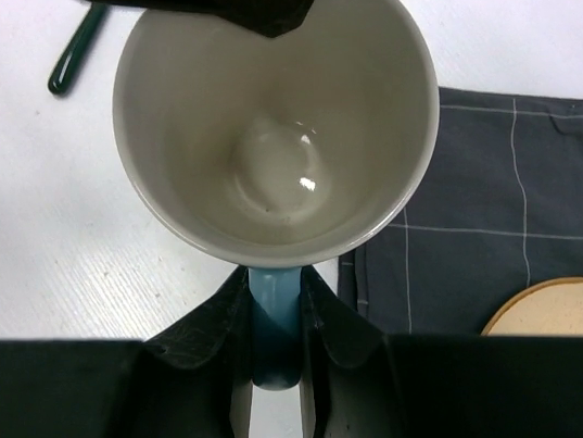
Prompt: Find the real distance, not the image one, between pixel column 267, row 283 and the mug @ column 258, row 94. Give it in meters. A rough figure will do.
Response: 0.07 meters

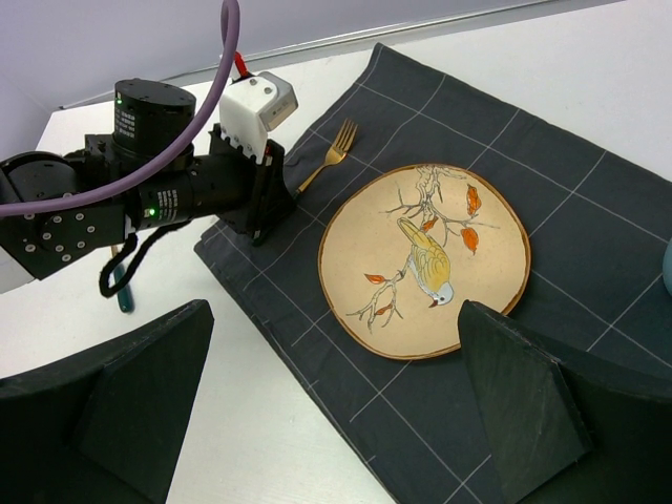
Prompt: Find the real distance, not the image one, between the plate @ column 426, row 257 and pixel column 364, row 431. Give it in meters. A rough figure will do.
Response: 0.17 meters

